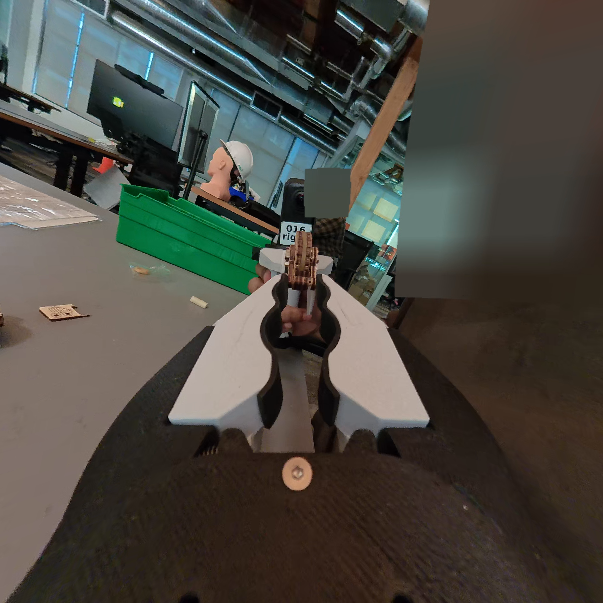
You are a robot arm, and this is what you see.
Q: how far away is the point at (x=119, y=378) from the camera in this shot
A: The camera is 0.213 m from the point at (x=119, y=378).
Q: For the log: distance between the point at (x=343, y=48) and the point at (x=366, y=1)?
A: Roughly 1.685 m in a straight line.
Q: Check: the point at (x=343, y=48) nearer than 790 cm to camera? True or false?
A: true
